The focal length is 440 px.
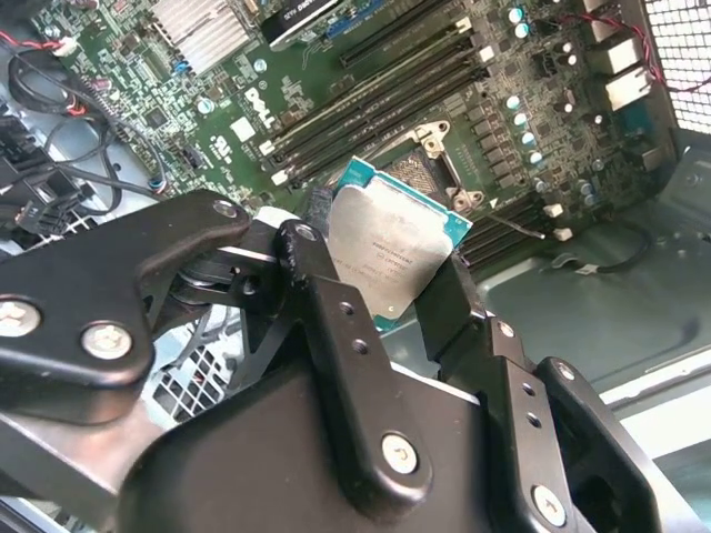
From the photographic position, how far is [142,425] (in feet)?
0.203

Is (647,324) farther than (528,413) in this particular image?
Yes

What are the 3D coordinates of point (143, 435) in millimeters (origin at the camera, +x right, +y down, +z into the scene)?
(-29, 24, 61)

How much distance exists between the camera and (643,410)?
0.665 feet

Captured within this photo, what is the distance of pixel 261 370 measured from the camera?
0.098 m

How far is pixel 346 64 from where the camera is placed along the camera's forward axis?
0.896 feet

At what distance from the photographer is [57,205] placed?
240mm

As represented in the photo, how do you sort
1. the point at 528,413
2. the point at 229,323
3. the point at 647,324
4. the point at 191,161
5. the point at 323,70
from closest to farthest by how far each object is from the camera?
the point at 528,413 < the point at 647,324 < the point at 323,70 < the point at 191,161 < the point at 229,323

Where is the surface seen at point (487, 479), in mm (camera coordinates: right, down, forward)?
(23, 37, 75)

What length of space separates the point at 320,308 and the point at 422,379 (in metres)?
0.027

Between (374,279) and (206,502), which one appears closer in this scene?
(206,502)

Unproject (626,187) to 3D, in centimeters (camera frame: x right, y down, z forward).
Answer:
(19.7, -5.6, 31.5)

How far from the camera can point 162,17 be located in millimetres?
263

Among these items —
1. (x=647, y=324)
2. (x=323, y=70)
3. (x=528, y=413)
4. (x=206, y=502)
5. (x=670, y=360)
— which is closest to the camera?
(x=206, y=502)

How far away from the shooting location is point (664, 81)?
25.0 centimetres

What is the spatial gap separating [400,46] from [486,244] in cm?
15.3

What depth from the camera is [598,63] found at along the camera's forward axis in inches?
10.56

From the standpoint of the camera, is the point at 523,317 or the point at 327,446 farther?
the point at 523,317

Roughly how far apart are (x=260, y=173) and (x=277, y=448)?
27.2 centimetres

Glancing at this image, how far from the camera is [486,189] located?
12.45 inches

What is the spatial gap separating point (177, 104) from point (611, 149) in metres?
0.299

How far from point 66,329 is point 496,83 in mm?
292

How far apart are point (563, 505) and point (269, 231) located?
8.7cm
